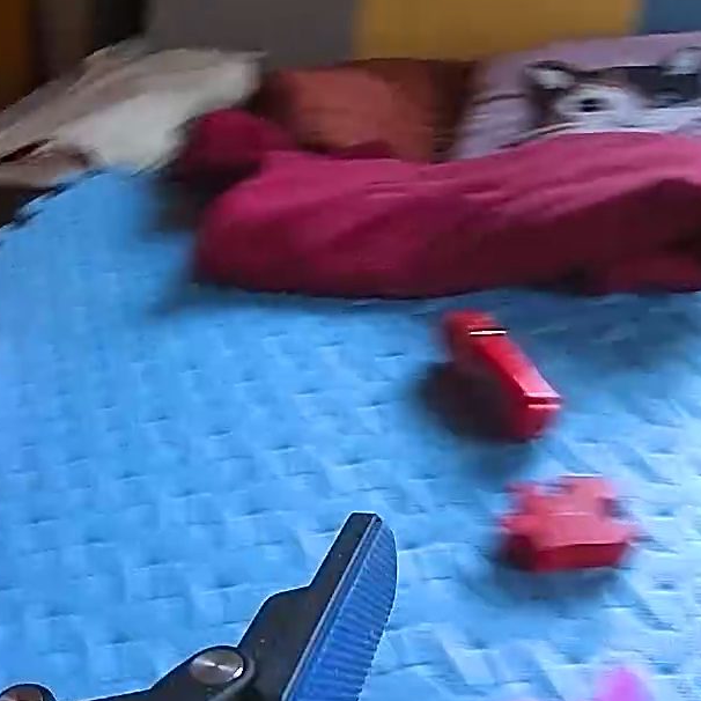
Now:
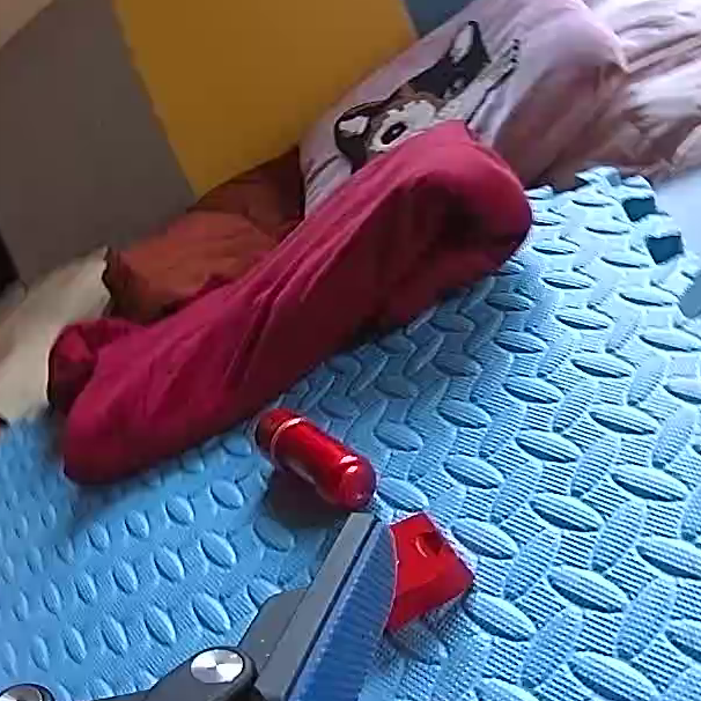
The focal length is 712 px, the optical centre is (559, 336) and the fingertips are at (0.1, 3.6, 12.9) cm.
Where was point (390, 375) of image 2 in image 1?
[576, 335]
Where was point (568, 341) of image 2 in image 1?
out of view
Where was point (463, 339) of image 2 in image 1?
[651, 338]
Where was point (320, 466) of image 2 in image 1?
[512, 387]
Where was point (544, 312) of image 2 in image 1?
out of view
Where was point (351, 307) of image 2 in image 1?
[569, 255]
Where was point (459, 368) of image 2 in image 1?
[643, 362]
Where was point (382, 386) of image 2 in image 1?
[565, 342]
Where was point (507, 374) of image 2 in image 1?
[689, 390]
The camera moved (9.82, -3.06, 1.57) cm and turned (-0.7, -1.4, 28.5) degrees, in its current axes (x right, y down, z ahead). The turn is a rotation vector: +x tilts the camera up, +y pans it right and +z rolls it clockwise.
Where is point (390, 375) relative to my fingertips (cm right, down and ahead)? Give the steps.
In image 1: (576, 335)
Lens distortion: small
With the camera's turn undone = (576, 335) rotated by (0.7, 1.4, -28.5) degrees = (588, 314)
Disparity in x = 588 - 390 = 198 px
Pixels from centre = 588 - 559 = 29 px
Depth = (focal length * move right - pixels from centre * move ahead) / disparity = (712 * 9.82 - 29 * 1.57) / 198 = (6991.84 - 45.53) / 198 = 6946.31 / 198 = 35.1 cm
Right of the camera ≈ -8.5 cm
Down from the camera ≈ 2.0 cm
From the fingertips = (right, down, depth) - fingertips = (-8.5, 2.0, 35.1) - (0.1, 3.6, 12.9) = (-8.6, -1.6, 22.2) cm
Would closing now pinch that exact spot? no
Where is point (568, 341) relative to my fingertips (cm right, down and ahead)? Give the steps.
In image 1: out of view, so can't triangulate
Depth ≈ 32.8 cm
Right of the camera = (x - centre x) * depth / focal length = (568 - 559) * 32.8 / 712 = 0.4 cm
Down from the camera = (y - centre y) * depth / focal length = (341 - 336) * 32.8 / 712 = 0.2 cm
From the fingertips = (right, down, depth) - fingertips = (0.4, 0.2, 32.8) - (0.1, 3.6, 12.9) = (0.3, -3.4, 19.9) cm
Would closing now pinch that exact spot? no
